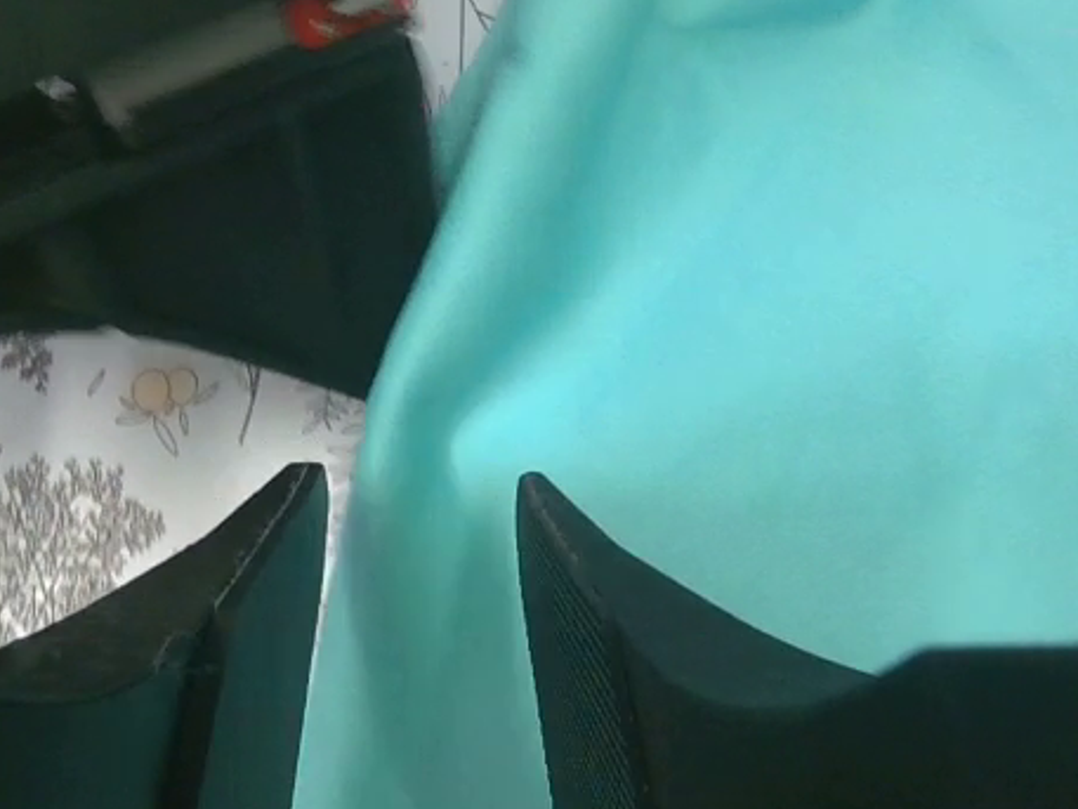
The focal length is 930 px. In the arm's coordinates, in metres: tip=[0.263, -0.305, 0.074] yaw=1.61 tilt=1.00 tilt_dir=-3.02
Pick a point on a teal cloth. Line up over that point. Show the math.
Teal cloth: at (810, 267)
Spot straight below the gripper: (426, 488)
Gap right in the image ≈ 0.070 m
Gap up in the image ≈ 0.040 m
Image right, in the arm's axes = (cos(yaw), sin(yaw)) = (cos(1.61), sin(1.61)) = (-0.039, 0.999)
Image up, in the arm's axes = (-sin(yaw), cos(yaw)) = (-0.999, -0.039)
Move = gap right × image right + gap up × image up = 0.070 × (-0.039, 0.999) + 0.040 × (-0.999, -0.039) = (-0.043, 0.068) m
Goal = tip + move = (0.263, -0.305) + (-0.043, 0.068) = (0.220, -0.237) m
Distance to move = √((-0.043)² + 0.068²) = 0.080 m
Lined up to begin with (within 0.02 m)? 0.080 ≥ 0.02, so no
